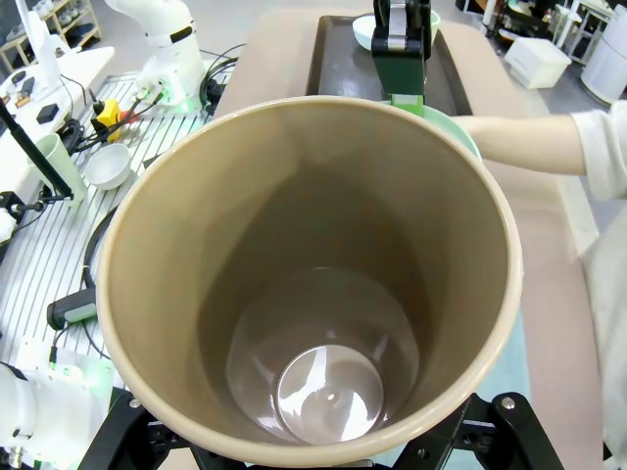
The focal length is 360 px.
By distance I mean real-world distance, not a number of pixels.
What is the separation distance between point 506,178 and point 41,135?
104.1cm

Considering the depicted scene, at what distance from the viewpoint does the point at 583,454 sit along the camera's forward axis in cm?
29.5

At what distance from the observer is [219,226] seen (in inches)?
5.02

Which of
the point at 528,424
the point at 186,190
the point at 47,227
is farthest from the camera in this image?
the point at 47,227

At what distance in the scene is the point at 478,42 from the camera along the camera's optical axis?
718 millimetres

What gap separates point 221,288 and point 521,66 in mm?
2612

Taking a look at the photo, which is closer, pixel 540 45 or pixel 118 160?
pixel 118 160

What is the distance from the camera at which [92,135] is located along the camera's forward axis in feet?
2.341

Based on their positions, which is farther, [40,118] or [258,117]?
[40,118]

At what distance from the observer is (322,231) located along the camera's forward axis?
148 mm

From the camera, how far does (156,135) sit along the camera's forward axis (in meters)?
0.749

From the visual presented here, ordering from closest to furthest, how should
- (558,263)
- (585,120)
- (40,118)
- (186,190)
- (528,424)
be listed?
1. (528,424)
2. (186,190)
3. (585,120)
4. (558,263)
5. (40,118)

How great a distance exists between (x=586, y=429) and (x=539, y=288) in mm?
205

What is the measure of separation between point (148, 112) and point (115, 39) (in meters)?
2.672

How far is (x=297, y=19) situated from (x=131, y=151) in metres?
0.506

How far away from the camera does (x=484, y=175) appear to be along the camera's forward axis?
0.087 m

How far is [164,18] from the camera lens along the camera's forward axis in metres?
0.596

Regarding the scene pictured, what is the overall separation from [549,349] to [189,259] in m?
0.436

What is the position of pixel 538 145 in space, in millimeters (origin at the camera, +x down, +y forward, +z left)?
(-125, 381, -279)

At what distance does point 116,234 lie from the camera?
85 millimetres

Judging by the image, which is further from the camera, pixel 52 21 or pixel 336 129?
pixel 52 21

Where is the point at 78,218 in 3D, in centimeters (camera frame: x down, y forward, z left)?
(-5.3, 63.8, 51.2)

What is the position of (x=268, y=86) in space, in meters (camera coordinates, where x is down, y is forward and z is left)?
(-0.289, 0.606, 0.092)
